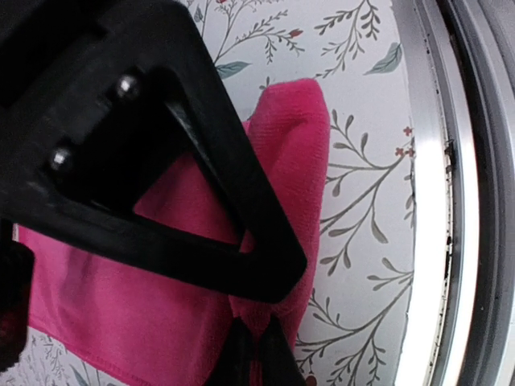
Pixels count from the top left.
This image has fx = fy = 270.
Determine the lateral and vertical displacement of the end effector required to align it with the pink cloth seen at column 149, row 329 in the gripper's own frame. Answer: The in-plane displacement between the gripper axis and the pink cloth seen at column 149, row 329 amounts to 2.2 in to the left and 1.2 in down.
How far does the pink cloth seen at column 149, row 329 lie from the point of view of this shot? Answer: The camera's distance to the pink cloth seen at column 149, row 329 comes out to 4.8 in.
